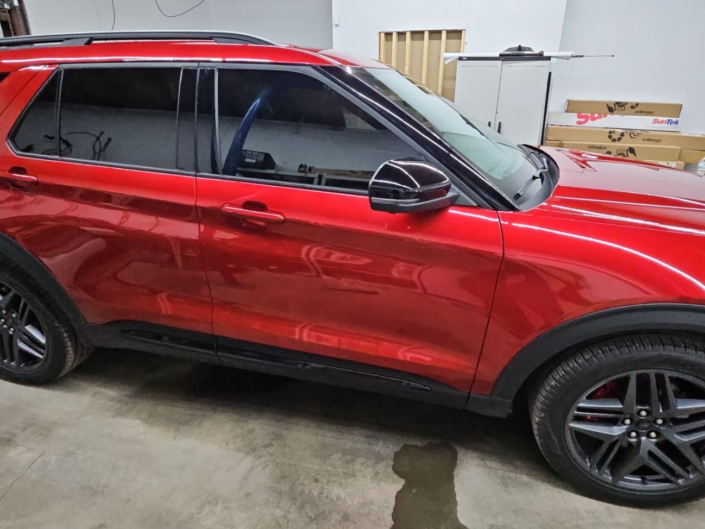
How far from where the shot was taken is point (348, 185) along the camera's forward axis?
142 centimetres

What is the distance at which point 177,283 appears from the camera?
1.70m

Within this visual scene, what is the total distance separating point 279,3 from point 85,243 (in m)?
6.64

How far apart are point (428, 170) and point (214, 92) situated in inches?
34.7

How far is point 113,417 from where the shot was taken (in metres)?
2.02

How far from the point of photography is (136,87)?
1.65m

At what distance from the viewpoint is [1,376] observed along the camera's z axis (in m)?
2.30

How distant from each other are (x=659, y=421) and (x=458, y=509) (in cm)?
76

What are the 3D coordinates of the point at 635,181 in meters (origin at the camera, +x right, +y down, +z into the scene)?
(1.15, -0.34, 1.58)

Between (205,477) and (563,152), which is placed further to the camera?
(563,152)

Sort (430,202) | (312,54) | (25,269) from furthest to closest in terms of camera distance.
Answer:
(25,269), (312,54), (430,202)

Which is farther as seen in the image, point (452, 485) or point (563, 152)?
point (563, 152)

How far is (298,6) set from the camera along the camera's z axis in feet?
22.0

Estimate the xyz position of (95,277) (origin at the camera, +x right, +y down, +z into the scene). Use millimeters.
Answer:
(-1072, 50, 1805)

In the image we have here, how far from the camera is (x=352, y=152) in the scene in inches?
57.5

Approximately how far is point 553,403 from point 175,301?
4.92 ft

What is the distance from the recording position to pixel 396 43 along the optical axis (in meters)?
5.51

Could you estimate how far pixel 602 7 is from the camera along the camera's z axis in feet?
15.7

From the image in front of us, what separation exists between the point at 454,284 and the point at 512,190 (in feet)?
1.33

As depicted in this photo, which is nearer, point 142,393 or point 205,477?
point 205,477

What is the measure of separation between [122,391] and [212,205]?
1271 mm

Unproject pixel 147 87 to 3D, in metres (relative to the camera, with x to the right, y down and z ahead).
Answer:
(-0.80, -0.70, 1.63)

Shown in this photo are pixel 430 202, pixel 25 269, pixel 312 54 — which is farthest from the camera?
pixel 25 269
